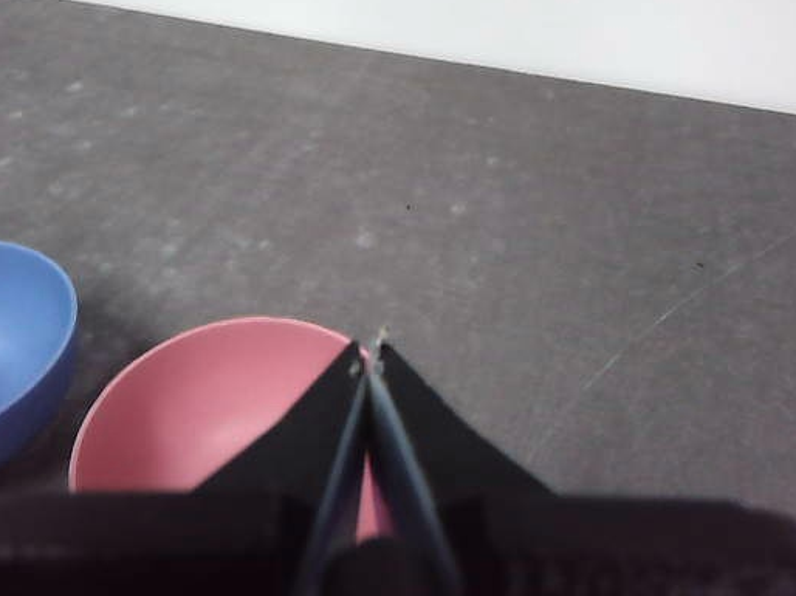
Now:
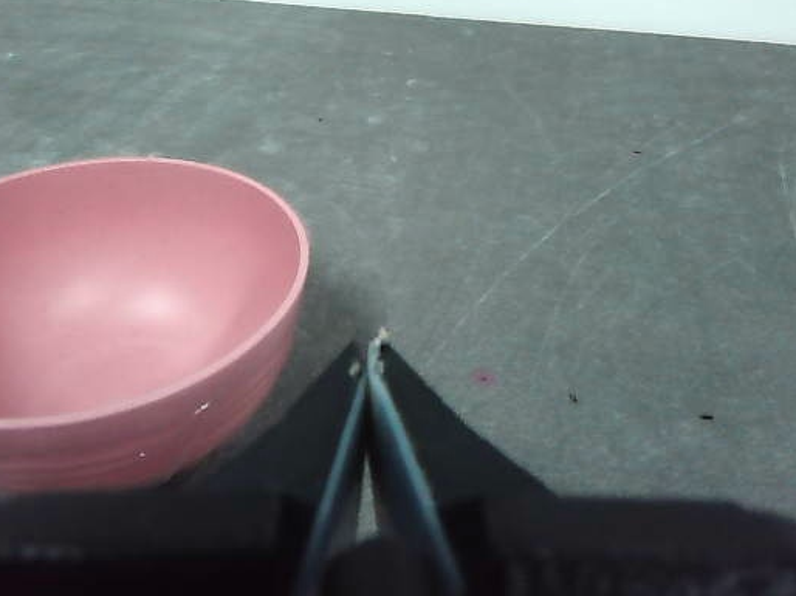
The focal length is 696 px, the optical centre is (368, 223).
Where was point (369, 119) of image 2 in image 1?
[453, 209]
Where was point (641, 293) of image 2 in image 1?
[689, 437]
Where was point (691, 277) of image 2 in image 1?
[735, 422]
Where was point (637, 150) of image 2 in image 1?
[700, 263]
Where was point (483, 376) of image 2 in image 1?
hidden
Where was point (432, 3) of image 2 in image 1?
[516, 58]
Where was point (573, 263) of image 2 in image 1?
[631, 399]
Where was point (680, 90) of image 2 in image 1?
[750, 185]
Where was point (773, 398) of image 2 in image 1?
hidden
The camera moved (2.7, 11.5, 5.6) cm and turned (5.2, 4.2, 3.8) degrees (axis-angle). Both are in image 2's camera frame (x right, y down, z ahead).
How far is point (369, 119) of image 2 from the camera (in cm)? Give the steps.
Match in image 1: (453, 209)
Lens distortion: small
Without the rotation = (453, 209) rotated by (-5.2, -4.2, -3.8) degrees = (403, 268)
Disparity in y = 268 - 119 = 149 px
Pixels from centre = 268 - 223 = 45 px
Depth = (focal length * move down - pixels from centre * move ahead) / disparity = (696 * 11.5 - 45 * 5.6) / 149 = (8004 - 252) / 149 = 7752 / 149 = 52.0 cm
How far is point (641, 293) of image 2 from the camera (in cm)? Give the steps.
Match in image 1: (689, 437)
Lens distortion: small
Without the rotation = (689, 437) rotated by (-5.2, -4.2, -3.8) degrees = (653, 480)
Disparity in y = 480 - 293 = 187 px
Pixels from centre = 480 - 223 = 257 px
Depth = (focal length * move down - pixels from centre * move ahead) / disparity = (696 * 11.5 - 257 * 5.6) / 187 = (8004 - 1439.2) / 187 = 6564.8 / 187 = 35.1 cm
